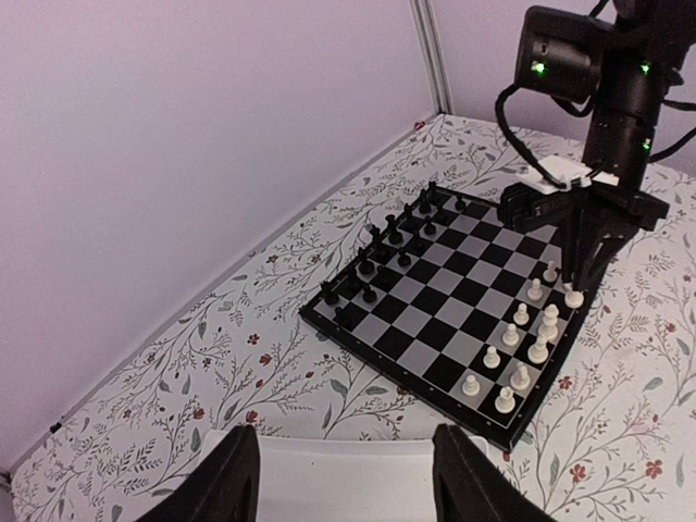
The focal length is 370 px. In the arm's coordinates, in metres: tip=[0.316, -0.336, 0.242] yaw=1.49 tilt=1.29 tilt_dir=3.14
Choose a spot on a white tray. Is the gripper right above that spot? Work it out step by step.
White tray: pixel (322, 481)
Spot straight below the gripper: below the picture
Offset right in the picture: about -0.087 m
Offset up in the picture: about 0.048 m
Picture right, in the arm's axes = (cos(yaw), sin(yaw)) = (cos(1.49), sin(1.49)) = (0.081, 0.997)
Picture up, in the arm's axes = (-sin(yaw), cos(yaw)) = (-0.997, 0.081)
Move = offset right * picture right + offset up * picture up = -0.087 * (0.081, 0.997) + 0.048 * (-0.997, 0.081) = (-0.055, -0.083) m
Target = tip + move = (0.316, -0.336) + (-0.055, -0.083) = (0.261, -0.419) m
Length of the move = sqrt((-0.055)^2 + (-0.083)^2) = 0.100 m
Lined up (within 0.02 m)? 0.100 >= 0.02, so no
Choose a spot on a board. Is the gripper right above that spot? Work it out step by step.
Board: pixel (429, 323)
Spot straight below the gripper: below the picture
Offset right in the picture: about 0.029 m
Offset up in the picture: about 0.195 m
Picture right, in the arm's axes = (cos(yaw), sin(yaw)) = (cos(1.49), sin(1.49)) = (0.081, 0.997)
Picture up, in the arm's axes = (-sin(yaw), cos(yaw)) = (-0.997, 0.081)
Move = offset right * picture right + offset up * picture up = 0.029 * (0.081, 0.997) + 0.195 * (-0.997, 0.081) = (-0.192, 0.045) m
Target = tip + move = (0.316, -0.336) + (-0.192, 0.045) = (0.124, -0.291) m
Length of the move = sqrt((-0.192)^2 + 0.045^2) = 0.197 m
Lined up (within 0.02 m)? 0.197 >= 0.02, so no
